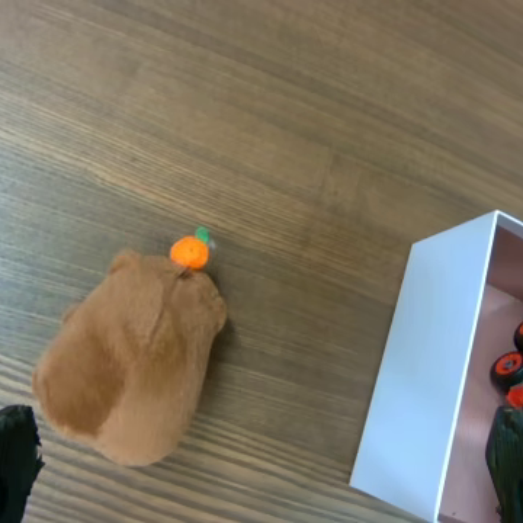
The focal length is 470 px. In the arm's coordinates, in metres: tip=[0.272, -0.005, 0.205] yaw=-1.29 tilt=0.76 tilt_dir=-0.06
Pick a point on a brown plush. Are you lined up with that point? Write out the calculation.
Brown plush: pixel (116, 378)
Where the gripper would land, going straight down: (172, 399)
Offset right in the image ~ -0.027 m
Offset up in the image ~ 0.010 m
Image right, in the arm's axes = (cos(yaw), sin(yaw)) = (cos(-1.29), sin(-1.29)) = (0.277, -0.961)
Image up, in the arm's axes = (-sin(yaw), cos(yaw)) = (0.961, 0.277)
Move = offset right * image right + offset up * image up = -0.027 * (0.277, -0.961) + 0.010 * (0.961, 0.277) = (0.002, 0.029) m
Goal = tip + move = (0.272, -0.005) + (0.002, 0.029) = (0.274, 0.024) m
Distance to move = sqrt(0.002**2 + 0.029**2) = 0.029 m
Lined up (within 0.02 m)? 0.029 >= 0.02, so no
